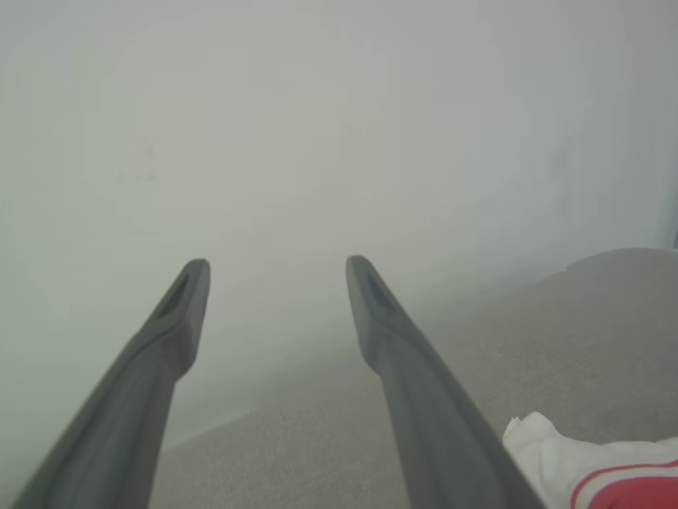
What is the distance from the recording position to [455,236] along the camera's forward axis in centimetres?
64.9

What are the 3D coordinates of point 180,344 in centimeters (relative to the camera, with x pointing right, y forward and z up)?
(-3.7, 7.8, -2.1)

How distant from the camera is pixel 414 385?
6.8cm

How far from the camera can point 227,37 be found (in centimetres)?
39.3

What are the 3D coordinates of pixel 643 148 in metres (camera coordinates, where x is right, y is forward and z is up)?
(0.648, 0.780, 0.225)

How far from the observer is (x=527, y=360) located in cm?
40.3

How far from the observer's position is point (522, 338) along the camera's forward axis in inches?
17.26

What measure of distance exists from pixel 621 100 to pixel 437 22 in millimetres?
453

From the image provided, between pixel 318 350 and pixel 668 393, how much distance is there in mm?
438

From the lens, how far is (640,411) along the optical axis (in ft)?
1.070

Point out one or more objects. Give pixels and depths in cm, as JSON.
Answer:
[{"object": "pale wall", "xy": [126, 141], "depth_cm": 38.5}]

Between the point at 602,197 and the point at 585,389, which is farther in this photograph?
the point at 602,197

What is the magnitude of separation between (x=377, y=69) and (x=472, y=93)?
0.172 meters

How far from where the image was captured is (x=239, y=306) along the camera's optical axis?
52.2 centimetres

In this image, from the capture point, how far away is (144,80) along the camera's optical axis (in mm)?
373

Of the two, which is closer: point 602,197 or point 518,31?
point 518,31

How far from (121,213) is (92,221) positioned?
0.122 feet

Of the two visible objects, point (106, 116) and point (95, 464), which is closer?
point (95, 464)
